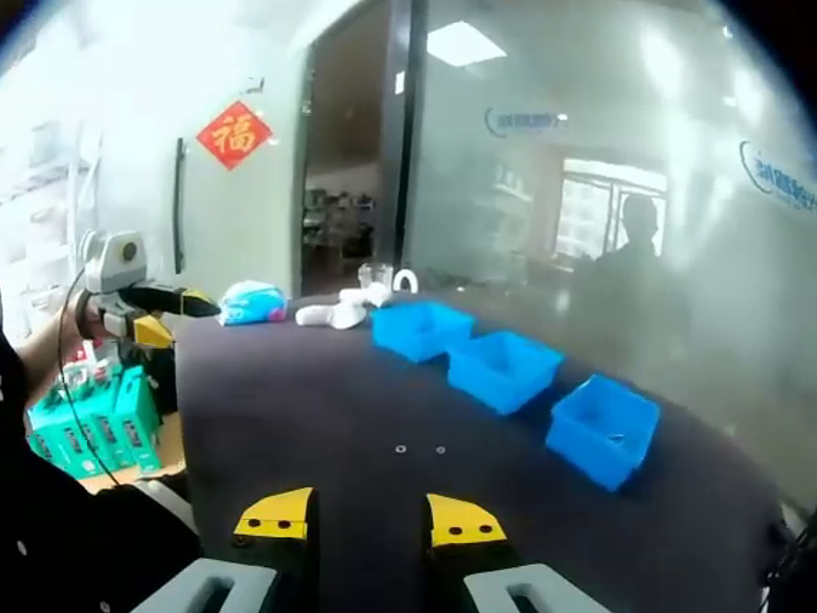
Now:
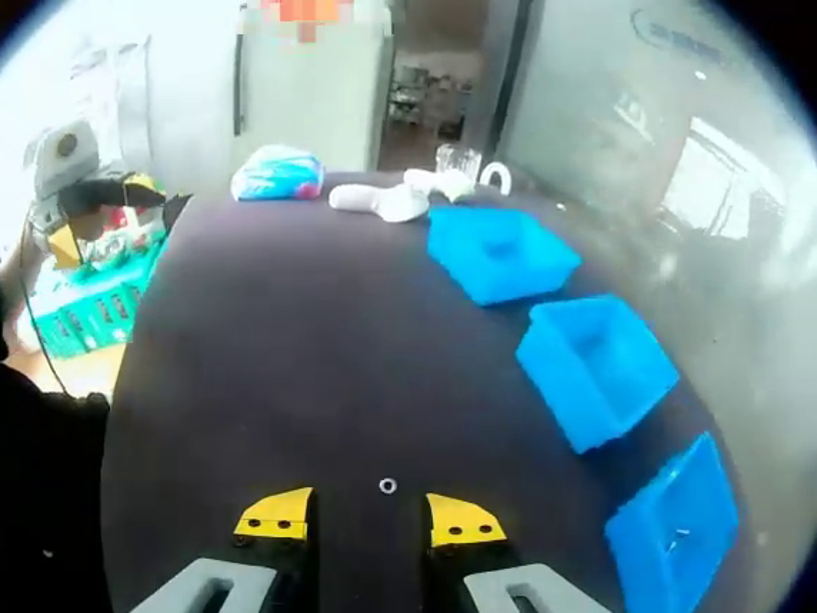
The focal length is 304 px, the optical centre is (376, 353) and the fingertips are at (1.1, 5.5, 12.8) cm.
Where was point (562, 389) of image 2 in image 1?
[482, 384]
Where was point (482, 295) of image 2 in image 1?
[416, 355]
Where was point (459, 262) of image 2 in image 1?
[397, 340]
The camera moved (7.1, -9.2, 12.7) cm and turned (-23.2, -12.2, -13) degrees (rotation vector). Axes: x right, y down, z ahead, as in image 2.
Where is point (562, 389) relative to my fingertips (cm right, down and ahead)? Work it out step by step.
Match in image 1: (482, 384)
Lens distortion: large, but it has little effect on this depth
Without the rotation = (482, 384) rotated by (23.2, 12.2, 13) degrees = (570, 290)
Disparity in y = 290 - 389 = -99 px
Pixels from centre = 290 - 353 = -63 px
Depth = (focal length * move down - pixels from centre * move ahead) / disparity = (304 * (-9.2) - (-63) * 12.7) / (-99) = (-2796.8 - (-800.1)) / (-99) = -1996.7 / (-99) = 20.2 cm
Right of the camera ≈ 14.3 cm
Down from the camera ≈ 2.8 cm
From the fingertips = (right, down, depth) - fingertips = (14.3, 2.8, 20.2) - (1.1, 5.5, 12.8) = (13.2, -2.7, 7.4) cm
Between the fingers? no
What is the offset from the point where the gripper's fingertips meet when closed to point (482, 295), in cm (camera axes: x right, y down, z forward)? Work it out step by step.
Match in image 1: (416, 355)
Lens distortion: too large to triangulate
Depth ≈ 27.8 cm
Right of the camera ≈ 10.2 cm
Down from the camera ≈ -5.6 cm
From the fingertips = (right, down, depth) - fingertips = (10.2, -5.6, 27.8) - (1.1, 5.5, 12.8) = (9.1, -11.1, 15.0) cm
Between the fingers? no
